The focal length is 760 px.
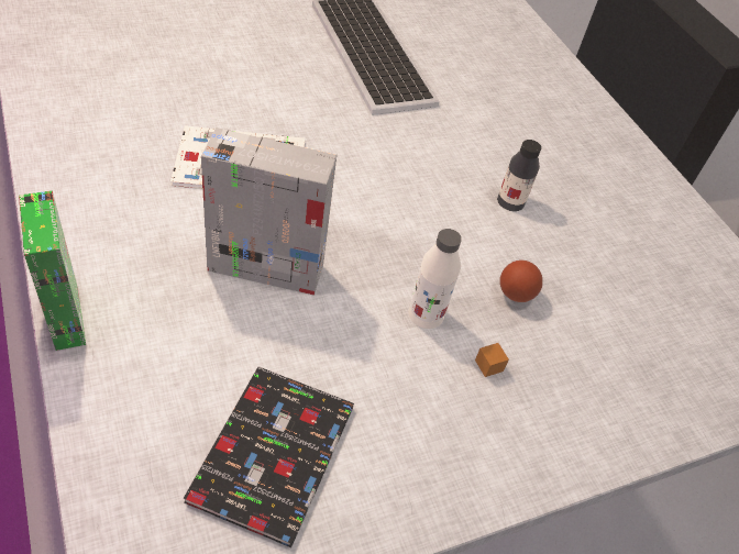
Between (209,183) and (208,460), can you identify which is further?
(209,183)

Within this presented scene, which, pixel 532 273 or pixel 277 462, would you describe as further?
pixel 532 273

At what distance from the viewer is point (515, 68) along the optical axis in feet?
4.879

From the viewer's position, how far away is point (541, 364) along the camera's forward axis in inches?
40.57

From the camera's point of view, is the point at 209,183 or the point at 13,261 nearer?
the point at 209,183

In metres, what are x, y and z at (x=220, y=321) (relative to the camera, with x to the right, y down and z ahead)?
(-0.199, 0.059, 1.009)

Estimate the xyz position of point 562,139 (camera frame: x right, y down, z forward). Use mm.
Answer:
(348, -249, 1360)

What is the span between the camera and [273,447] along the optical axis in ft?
2.908

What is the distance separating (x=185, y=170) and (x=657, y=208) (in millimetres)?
777

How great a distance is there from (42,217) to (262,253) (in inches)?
10.99

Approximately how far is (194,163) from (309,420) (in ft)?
1.598

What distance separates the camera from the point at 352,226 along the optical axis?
1.152 m

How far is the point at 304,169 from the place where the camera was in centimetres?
90.7

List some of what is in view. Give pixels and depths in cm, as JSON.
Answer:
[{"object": "bottle", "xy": [436, 280], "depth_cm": 96.8}, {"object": "box", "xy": [52, 268], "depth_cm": 83.9}]

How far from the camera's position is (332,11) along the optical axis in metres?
1.510

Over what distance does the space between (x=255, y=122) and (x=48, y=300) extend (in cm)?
52.9

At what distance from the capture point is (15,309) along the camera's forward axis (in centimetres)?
177.4

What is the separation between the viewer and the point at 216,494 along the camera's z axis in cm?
84.2
